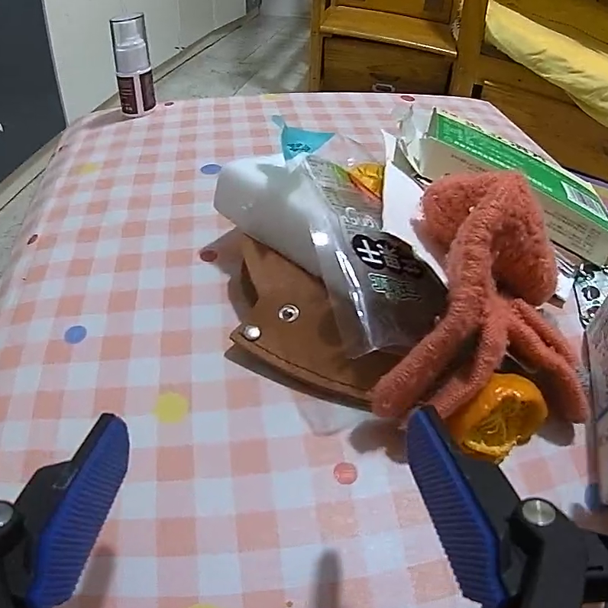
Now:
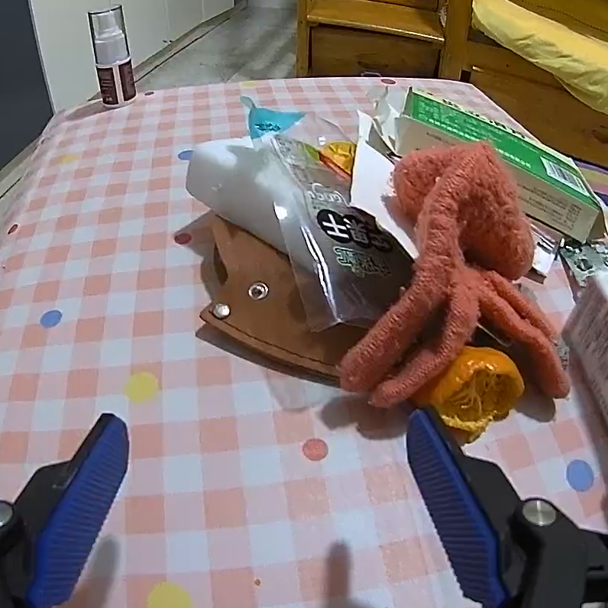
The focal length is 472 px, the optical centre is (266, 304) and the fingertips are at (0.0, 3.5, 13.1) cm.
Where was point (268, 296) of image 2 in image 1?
[298, 319]
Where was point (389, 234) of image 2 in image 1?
[421, 261]
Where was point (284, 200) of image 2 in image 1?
[319, 224]
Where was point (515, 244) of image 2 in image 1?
[542, 272]
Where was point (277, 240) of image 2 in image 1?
[310, 263]
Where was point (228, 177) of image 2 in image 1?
[259, 197]
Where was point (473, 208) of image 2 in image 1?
[505, 238]
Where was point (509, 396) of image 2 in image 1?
[532, 421]
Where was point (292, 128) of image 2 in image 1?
[322, 149]
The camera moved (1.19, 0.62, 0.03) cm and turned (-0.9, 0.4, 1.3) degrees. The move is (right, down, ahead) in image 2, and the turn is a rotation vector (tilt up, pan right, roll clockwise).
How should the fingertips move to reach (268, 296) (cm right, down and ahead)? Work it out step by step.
Same point in image 1: (298, 319)
Lens distortion: small
Corrected for the turn = (298, 319) rotated by (0.9, -0.4, -1.3) degrees = (295, 311)
Parallax in x = 295 - 268 = 27 px
Pixels from centre = 295 - 266 = 29 px
Depth = (focal length * move right - pixels from centre * move ahead) / parallax = (472 * 1.19 - 29 * 0.03) / 27 = (561.68 - 0.87) / 27 = 560.81 / 27 = 20.8 cm
Right of the camera = (x - centre x) * depth / focal length = (268 - 266) * 20.8 / 472 = 0.1 cm
Down from the camera = (y - centre y) * depth / focal length = (296 - 304) * 20.8 / 472 = -0.4 cm
Offset = (right, down, depth) - fingertips = (0.1, -0.4, 20.8) - (0.0, 3.5, 13.1) = (0.1, -3.9, 7.7) cm
Is that point where the fingertips would close? no
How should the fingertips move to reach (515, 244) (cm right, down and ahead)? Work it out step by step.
Same point in image 1: (542, 272)
Lens distortion: too large to triangulate
Estimated depth: about 18.2 cm
Right of the camera: about 10.7 cm
Down from the camera: about -2.6 cm
Offset = (right, down, depth) - fingertips = (10.7, -2.6, 18.2) - (0.0, 3.5, 13.1) = (10.7, -6.1, 5.1) cm
Is that point where the fingertips would close? no
